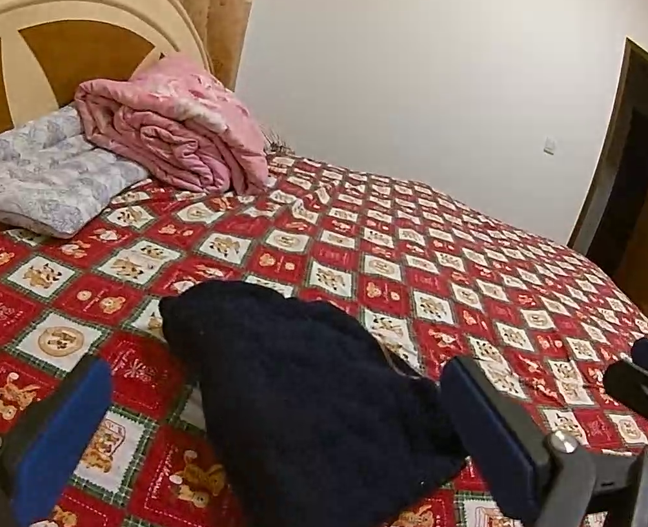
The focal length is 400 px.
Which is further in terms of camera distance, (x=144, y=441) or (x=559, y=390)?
(x=559, y=390)

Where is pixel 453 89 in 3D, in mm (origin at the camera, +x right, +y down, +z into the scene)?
(803, -1020, 2116)

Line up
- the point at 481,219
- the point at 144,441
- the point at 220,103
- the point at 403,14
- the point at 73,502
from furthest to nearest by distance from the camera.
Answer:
the point at 403,14, the point at 481,219, the point at 220,103, the point at 144,441, the point at 73,502

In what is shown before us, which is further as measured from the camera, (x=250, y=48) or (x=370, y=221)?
(x=250, y=48)

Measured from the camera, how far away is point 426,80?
2.099m

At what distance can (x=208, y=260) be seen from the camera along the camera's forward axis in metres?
0.594

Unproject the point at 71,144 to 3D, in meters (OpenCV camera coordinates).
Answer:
(-0.556, -0.264, 0.719)

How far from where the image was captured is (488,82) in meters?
2.092

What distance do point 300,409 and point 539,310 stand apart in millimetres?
736

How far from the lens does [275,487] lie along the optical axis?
0.225 meters

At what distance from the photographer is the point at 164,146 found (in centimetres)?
80.1

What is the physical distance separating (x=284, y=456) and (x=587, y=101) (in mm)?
2850

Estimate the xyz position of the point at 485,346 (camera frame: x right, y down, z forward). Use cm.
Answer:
(26.9, 13.8, 60.8)

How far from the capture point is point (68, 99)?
2.419 ft

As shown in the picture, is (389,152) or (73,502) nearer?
(73,502)

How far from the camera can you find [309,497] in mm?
225

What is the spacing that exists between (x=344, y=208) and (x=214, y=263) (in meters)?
0.555

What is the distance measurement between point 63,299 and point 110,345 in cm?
10.0

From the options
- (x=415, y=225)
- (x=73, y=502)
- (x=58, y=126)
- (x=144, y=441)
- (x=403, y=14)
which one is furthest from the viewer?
(x=403, y=14)

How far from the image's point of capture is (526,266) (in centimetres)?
110.6

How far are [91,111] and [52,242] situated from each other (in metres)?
0.436

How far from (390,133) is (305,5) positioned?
0.910 meters

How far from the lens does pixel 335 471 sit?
0.249 meters
